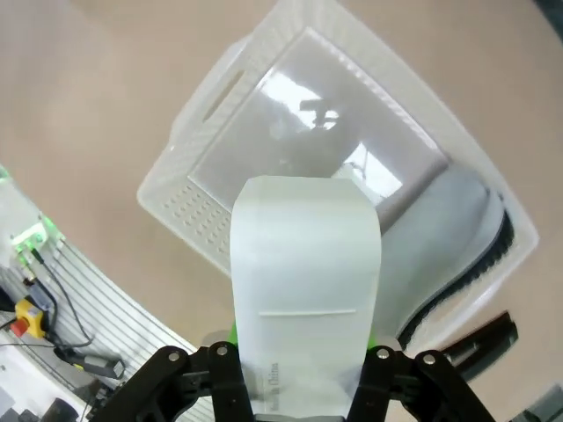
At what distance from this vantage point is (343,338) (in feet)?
0.309

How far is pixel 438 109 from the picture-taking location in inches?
9.59

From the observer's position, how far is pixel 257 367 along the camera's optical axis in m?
0.097

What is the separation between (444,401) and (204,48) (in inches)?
12.35

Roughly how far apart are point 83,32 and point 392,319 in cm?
44.2

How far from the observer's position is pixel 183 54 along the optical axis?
274mm

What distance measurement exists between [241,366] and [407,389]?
57mm

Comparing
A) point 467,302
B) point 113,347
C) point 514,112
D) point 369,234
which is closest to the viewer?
point 369,234

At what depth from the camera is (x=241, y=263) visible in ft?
0.285

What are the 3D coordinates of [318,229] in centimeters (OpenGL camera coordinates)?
(1.2, -0.2, -8.7)

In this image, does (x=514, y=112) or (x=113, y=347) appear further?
(x=113, y=347)

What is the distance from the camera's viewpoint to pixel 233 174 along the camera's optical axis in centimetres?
30.7

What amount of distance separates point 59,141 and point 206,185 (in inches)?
8.55

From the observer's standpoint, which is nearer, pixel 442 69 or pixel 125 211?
pixel 442 69

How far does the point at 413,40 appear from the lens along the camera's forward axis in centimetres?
23.0

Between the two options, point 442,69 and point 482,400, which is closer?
point 442,69

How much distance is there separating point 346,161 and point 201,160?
5.49 inches

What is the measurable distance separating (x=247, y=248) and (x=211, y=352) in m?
0.042

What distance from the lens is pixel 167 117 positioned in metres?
0.300

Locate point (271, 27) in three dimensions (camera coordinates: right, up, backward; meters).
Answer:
(-0.003, 0.173, -0.252)

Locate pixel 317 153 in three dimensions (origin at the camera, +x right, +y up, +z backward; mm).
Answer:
(38, 61, -283)

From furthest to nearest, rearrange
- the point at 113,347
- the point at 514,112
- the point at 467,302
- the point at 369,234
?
the point at 113,347 > the point at 467,302 > the point at 514,112 > the point at 369,234

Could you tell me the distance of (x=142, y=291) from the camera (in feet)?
1.269
